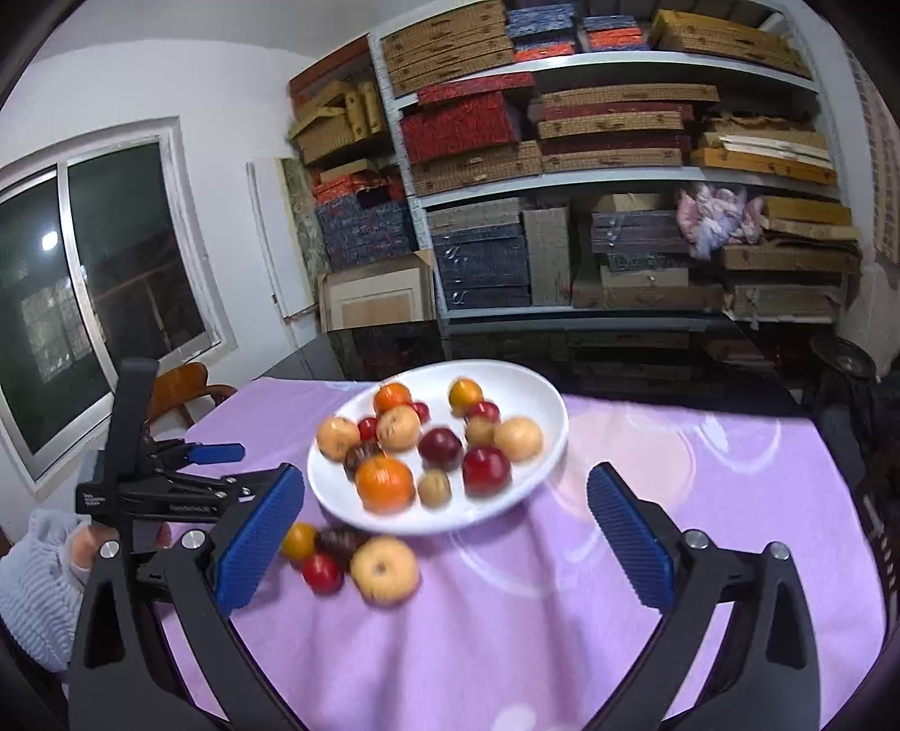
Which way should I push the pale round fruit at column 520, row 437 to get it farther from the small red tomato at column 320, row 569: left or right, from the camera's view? Right.
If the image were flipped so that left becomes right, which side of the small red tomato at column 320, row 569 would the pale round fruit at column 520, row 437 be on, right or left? Left.
